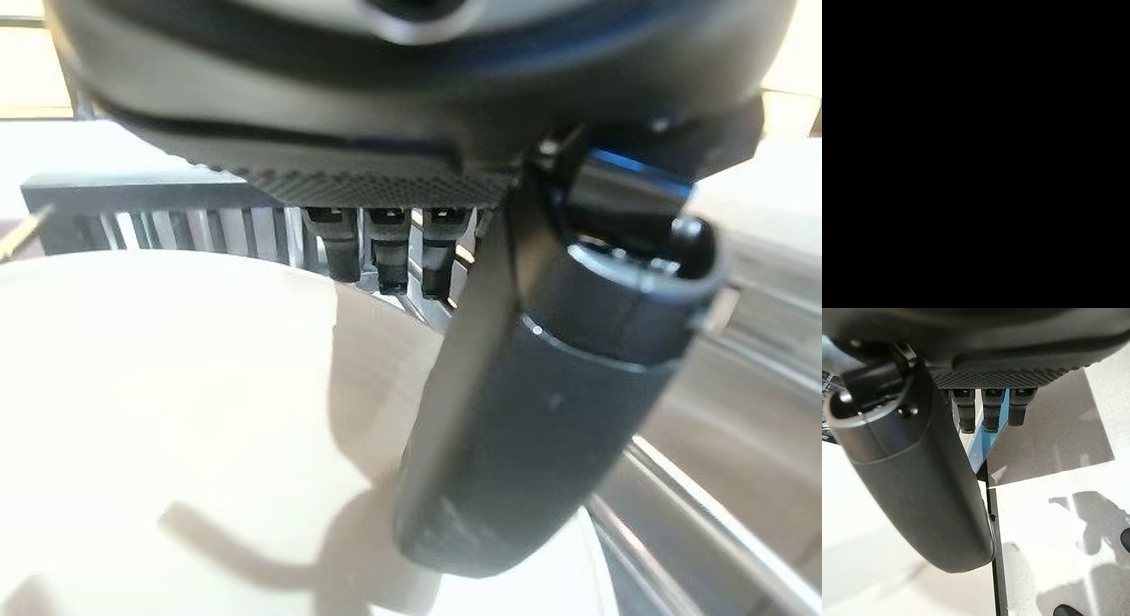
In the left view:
point (512, 34) observed depth ... 1.7 in.
distance from camera to point (476, 457) ... 2.6 in.
point (487, 402) camera distance ... 2.3 in.
